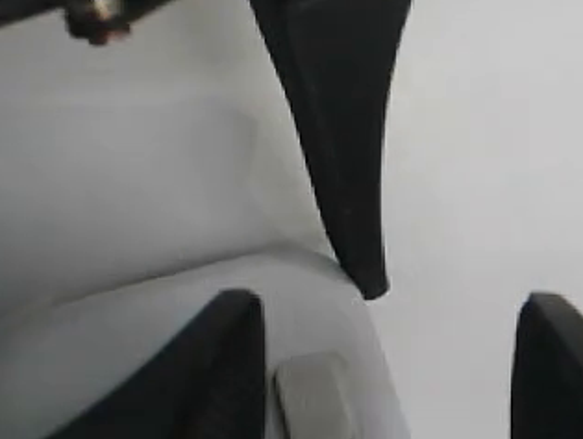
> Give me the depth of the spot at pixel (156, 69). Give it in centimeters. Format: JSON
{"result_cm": 23.4}
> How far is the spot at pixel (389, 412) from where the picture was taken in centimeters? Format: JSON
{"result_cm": 17.2}
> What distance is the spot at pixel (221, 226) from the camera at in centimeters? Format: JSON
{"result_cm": 21.6}
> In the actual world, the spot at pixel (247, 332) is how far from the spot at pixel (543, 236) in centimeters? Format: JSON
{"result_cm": 13.0}
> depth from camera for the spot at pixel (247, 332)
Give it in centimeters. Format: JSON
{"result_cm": 10.5}
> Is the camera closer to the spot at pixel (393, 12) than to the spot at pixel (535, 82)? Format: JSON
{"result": true}
